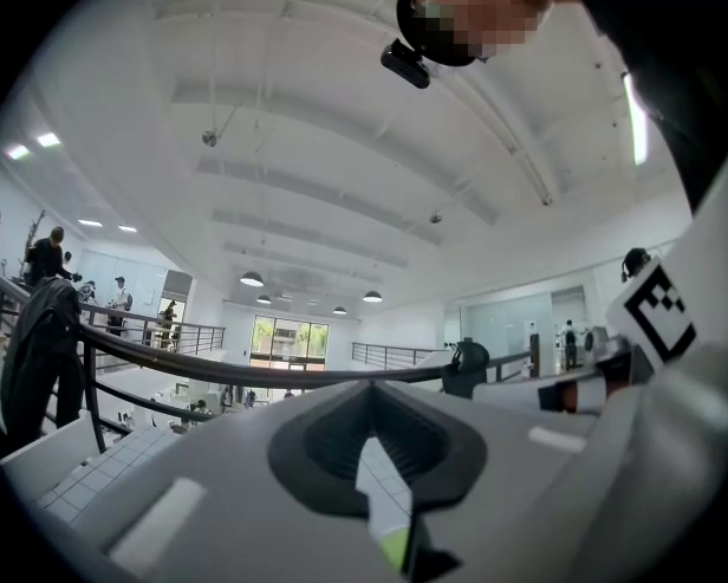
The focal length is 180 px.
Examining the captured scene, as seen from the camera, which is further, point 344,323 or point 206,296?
point 344,323

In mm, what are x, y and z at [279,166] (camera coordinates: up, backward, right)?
(2052, -2421, -1382)

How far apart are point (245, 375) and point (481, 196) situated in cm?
379.7

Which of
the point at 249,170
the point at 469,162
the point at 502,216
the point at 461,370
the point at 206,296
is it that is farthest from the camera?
the point at 206,296

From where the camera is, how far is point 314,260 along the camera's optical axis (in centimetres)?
496.0

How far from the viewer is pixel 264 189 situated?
2807mm

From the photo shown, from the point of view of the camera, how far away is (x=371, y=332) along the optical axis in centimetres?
580.8

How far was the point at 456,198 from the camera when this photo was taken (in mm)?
2562

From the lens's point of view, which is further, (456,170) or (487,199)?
(487,199)

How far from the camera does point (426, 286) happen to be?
14.477ft

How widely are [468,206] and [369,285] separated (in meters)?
3.825

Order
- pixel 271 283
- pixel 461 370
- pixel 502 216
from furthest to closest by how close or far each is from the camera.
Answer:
pixel 271 283 > pixel 502 216 > pixel 461 370

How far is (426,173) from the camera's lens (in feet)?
7.416

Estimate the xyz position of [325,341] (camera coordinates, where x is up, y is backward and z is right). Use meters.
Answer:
(-1.688, -5.863, -1.305)

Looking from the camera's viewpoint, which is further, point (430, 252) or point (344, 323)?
point (344, 323)

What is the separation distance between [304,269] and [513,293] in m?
5.805

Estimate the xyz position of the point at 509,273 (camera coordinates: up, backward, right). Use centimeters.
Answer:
(32.7, -267.1, 262.0)

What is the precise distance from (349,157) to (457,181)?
5.739ft

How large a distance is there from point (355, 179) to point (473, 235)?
278.0 cm

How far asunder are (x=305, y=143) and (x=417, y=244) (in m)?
3.161

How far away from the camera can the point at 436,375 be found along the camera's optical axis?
942mm

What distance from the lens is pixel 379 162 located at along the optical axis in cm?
231.7

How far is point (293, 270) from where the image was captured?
5129mm
